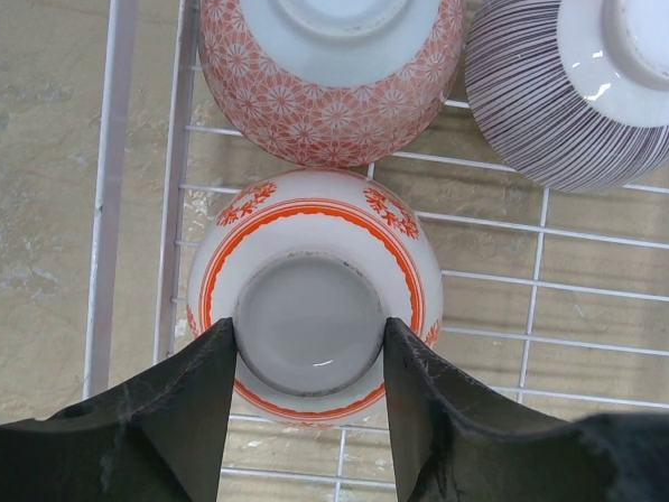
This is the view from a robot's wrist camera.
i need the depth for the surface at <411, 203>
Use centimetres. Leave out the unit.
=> 24.6
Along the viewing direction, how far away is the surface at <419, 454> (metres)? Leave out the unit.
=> 0.090
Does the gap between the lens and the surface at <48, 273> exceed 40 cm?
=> No.
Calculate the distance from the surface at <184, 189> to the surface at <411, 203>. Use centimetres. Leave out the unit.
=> 12.6
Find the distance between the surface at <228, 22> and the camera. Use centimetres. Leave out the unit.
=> 15.3
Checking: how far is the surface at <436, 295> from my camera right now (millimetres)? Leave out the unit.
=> 170
